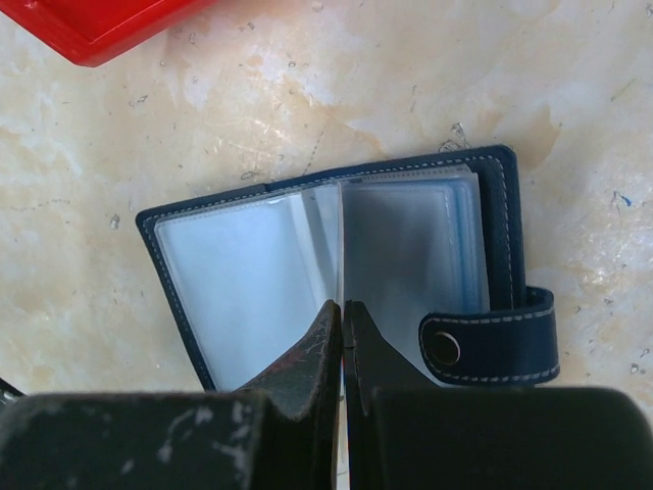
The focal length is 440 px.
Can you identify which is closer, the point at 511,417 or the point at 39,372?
the point at 511,417

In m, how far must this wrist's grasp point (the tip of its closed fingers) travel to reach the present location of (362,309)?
0.017

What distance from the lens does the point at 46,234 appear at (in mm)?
257

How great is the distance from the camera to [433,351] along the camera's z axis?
0.468ft

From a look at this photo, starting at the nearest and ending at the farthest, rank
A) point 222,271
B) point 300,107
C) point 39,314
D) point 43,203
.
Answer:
point 300,107
point 222,271
point 43,203
point 39,314

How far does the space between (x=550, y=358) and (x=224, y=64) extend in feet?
0.531

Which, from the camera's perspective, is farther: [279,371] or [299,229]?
[299,229]

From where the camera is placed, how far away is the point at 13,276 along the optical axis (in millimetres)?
281

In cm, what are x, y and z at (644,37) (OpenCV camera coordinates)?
(9.3, -6.1, 12.1)

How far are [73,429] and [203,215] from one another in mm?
176

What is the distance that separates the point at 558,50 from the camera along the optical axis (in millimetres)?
131

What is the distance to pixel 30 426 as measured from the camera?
3.3 centimetres

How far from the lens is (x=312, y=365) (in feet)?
0.295

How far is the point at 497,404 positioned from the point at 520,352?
0.111 metres

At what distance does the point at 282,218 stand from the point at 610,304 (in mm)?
128

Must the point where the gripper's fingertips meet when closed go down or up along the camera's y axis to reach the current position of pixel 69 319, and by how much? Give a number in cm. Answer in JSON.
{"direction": "down", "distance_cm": 2.2}

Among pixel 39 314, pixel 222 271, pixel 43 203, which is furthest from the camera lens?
pixel 39 314

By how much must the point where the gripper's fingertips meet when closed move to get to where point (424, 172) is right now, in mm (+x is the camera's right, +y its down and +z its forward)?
(27, -47, 4)

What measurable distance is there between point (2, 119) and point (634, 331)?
12.20 inches

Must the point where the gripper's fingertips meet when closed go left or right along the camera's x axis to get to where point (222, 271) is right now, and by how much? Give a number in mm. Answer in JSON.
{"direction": "left", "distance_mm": 54}

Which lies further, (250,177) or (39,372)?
(39,372)

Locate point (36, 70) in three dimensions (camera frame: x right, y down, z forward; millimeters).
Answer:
(-141, -85, 224)

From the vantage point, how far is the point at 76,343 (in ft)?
0.905

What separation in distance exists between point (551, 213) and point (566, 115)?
0.032m

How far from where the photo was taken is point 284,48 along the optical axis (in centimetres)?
16.8

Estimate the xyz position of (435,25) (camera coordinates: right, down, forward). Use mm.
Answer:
(36, -73, 144)

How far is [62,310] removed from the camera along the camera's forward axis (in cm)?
27.2
